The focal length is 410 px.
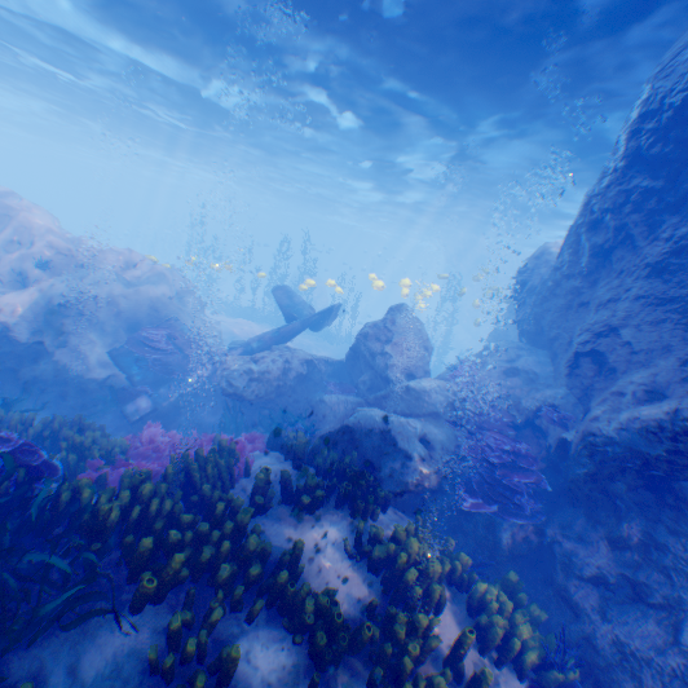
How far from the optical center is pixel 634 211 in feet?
29.7

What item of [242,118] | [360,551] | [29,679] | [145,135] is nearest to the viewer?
[29,679]

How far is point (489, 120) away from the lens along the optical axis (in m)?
15.6

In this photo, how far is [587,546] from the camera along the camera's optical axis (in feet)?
23.8

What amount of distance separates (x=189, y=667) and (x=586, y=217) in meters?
11.8

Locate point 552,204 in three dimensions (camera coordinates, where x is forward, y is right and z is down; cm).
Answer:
(2500, 1282, -861)

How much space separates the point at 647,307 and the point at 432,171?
60.5ft

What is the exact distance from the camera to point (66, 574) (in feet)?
15.2

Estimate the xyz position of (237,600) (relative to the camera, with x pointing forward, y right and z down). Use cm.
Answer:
(507, -126, 300)

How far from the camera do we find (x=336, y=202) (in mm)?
44071

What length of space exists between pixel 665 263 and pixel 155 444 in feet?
37.1

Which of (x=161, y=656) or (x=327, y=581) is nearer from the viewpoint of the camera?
(x=161, y=656)

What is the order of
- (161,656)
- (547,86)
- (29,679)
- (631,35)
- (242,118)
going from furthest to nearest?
(242,118) > (547,86) > (631,35) > (161,656) > (29,679)

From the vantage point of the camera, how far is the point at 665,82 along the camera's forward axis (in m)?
7.90

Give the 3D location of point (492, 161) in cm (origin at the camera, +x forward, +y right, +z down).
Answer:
(1992, 730, -908)

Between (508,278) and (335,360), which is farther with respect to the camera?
(508,278)

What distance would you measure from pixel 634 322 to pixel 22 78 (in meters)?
35.7

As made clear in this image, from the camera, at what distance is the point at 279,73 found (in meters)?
15.8

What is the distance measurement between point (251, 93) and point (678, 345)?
63.4 ft

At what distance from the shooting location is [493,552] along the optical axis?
800 cm

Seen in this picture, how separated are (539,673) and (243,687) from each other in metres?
4.06

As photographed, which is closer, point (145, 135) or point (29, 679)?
point (29, 679)

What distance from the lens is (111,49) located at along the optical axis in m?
17.5
